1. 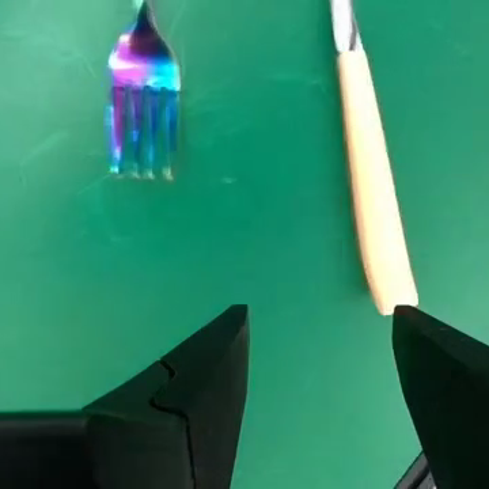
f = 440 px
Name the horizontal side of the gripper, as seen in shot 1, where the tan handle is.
right

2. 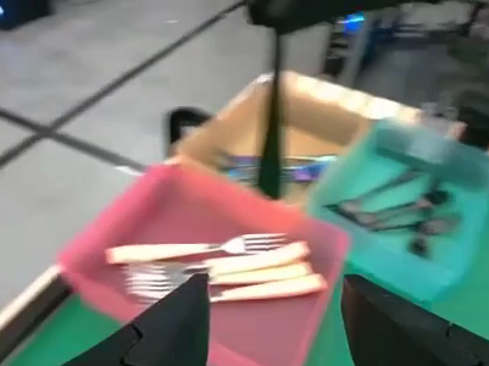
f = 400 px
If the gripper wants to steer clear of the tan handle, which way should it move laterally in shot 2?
right

